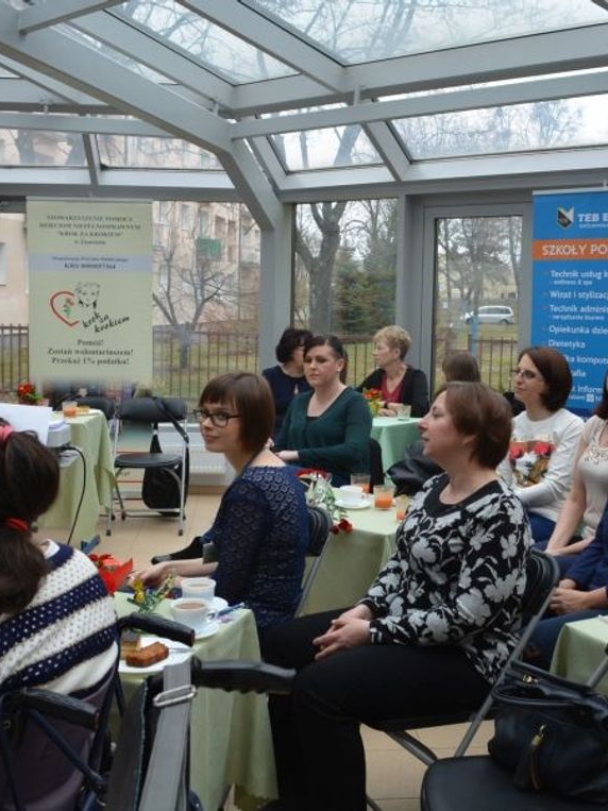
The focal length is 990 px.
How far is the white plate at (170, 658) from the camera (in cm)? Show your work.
Edge pixels: (122, 653), (192, 653)
Actual size ~ 15.6 cm
Size in the image = 192 - 122 = 70 px
Depth = focal length * actual size / size in the image = 990 * 15.6 / 70 = 220.6 cm
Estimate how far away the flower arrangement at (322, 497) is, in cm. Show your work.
Edge pixels: (306, 469), (340, 534)
Actual size ~ 26.8 cm
Size in the image = sqrt((340 - 306)**2 + (534 - 469)**2) = 73 px
Depth = focal length * actual size / size in the image = 990 * 26.8 / 73 = 363.5 cm
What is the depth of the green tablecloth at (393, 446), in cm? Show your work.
Edge pixels: (384, 416), (384, 471)
Actual size ~ 32.9 cm
Size in the image = 471 - 416 = 55 px
Depth = focal length * actual size / size in the image = 990 * 32.9 / 55 = 592.2 cm
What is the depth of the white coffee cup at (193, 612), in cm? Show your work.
Edge pixels: (172, 614), (210, 614)
Actual size ~ 9.1 cm
Size in the image = 210 - 172 = 38 px
Depth = focal length * actual size / size in the image = 990 * 9.1 / 38 = 237.1 cm
